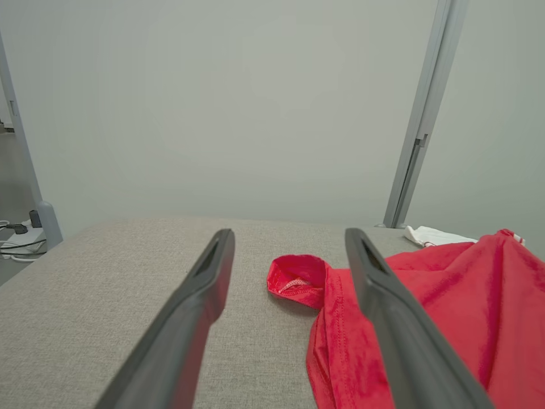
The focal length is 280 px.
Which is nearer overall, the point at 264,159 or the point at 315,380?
the point at 315,380

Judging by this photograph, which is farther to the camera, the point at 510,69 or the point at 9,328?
the point at 510,69

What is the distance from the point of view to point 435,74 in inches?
24.75

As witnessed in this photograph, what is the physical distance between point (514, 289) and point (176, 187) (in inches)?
28.33

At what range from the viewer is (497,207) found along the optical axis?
756mm

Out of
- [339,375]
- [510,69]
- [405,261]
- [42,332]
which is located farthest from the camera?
[510,69]

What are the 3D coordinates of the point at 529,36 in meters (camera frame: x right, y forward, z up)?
(0.600, 0.571, 0.393)

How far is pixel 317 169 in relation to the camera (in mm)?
730

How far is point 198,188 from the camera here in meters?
0.761

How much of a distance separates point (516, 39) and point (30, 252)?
5.426 ft

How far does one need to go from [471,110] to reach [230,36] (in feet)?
2.006

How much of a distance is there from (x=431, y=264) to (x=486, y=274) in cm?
6.3

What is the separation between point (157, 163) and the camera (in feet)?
2.412

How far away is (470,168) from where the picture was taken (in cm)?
71.8

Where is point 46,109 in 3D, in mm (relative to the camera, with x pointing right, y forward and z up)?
(-534, 682, 226)

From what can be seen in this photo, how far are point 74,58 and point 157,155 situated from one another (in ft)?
0.884

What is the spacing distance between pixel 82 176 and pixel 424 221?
950mm

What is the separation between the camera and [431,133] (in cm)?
69.1

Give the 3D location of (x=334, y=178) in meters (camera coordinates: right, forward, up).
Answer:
(0.167, 0.739, 0.068)

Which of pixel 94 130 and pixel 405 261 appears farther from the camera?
pixel 94 130

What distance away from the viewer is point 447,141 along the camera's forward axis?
0.695m

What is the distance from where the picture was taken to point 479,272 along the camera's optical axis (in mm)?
327

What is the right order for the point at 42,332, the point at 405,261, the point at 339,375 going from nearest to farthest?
the point at 339,375
the point at 42,332
the point at 405,261
